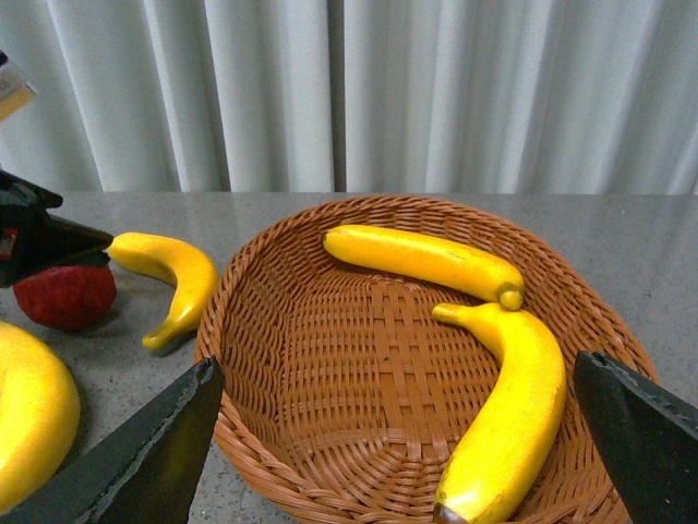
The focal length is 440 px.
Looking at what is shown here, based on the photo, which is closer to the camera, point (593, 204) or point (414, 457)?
point (414, 457)

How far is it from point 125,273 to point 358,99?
35.8 centimetres

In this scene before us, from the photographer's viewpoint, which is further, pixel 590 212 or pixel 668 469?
pixel 590 212

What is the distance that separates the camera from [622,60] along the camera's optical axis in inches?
21.75

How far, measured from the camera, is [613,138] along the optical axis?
597 mm

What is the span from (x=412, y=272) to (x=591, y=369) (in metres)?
0.284

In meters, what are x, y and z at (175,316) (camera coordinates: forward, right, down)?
(0.328, -0.132, 0.037)

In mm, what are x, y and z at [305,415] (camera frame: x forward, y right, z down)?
(265, -27, 90)

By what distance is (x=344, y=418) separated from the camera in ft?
0.862

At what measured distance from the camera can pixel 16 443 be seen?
212 millimetres

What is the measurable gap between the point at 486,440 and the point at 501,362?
8.2 cm

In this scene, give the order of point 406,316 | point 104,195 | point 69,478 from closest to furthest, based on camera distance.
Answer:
point 69,478 → point 406,316 → point 104,195

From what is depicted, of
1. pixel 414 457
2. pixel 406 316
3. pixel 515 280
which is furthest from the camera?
pixel 406 316

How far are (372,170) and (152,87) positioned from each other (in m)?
0.326

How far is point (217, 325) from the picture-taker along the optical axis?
0.855 ft

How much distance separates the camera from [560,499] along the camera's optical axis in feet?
0.654

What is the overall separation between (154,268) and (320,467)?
26.2cm

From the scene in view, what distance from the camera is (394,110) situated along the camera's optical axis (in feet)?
1.987

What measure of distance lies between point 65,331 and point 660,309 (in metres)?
0.508

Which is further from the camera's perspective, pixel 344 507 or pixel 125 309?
pixel 125 309

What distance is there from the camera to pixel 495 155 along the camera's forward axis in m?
0.636

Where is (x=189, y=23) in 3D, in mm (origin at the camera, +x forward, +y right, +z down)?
(547, -204, -310)

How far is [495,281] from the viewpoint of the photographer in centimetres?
33.1
